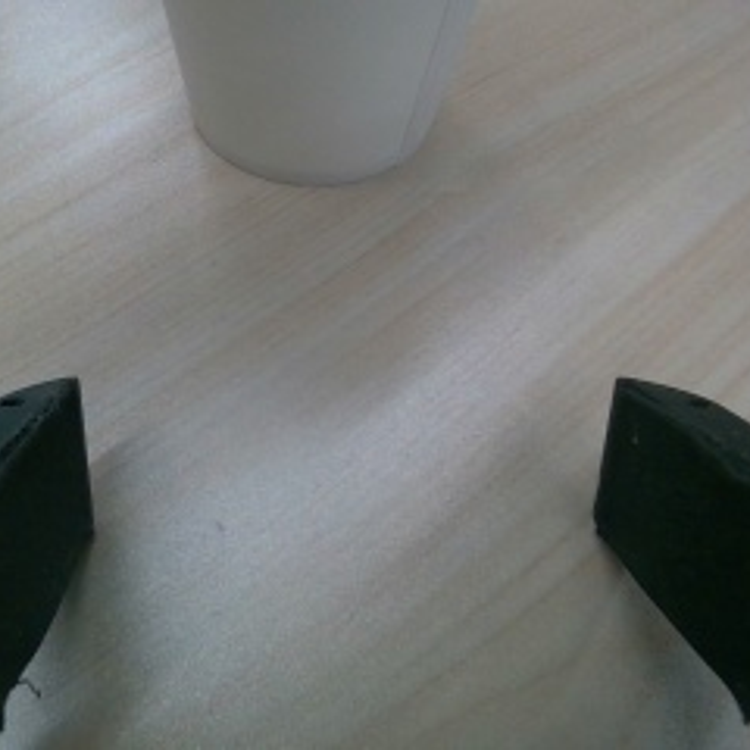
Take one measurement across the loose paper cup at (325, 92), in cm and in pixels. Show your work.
Real span ≈ 5.1 cm
Opposite edges: (189, 92), (445, 92)
Apparent span = 445 - 189 = 256 px
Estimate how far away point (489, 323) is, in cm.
12.8
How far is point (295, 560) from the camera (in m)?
0.107
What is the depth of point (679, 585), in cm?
7.9
